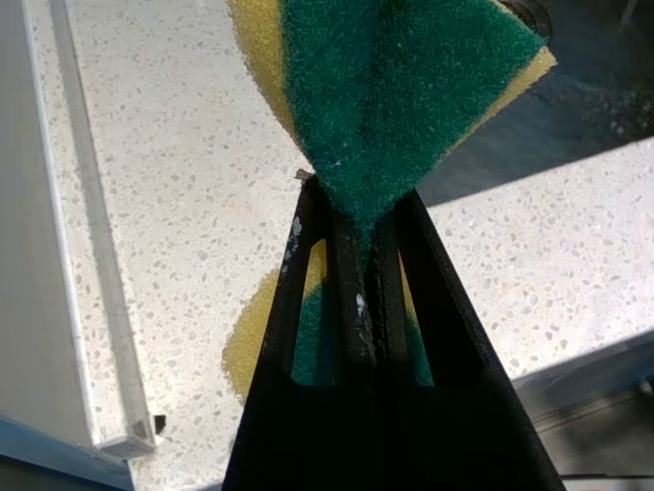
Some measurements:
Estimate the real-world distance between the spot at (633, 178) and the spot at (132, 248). 27.5 cm
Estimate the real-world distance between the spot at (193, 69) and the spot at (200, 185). 8.5 cm
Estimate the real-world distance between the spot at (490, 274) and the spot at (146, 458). 19.1 cm
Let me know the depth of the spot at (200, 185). 35.6 cm
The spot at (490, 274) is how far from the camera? 33.0 cm
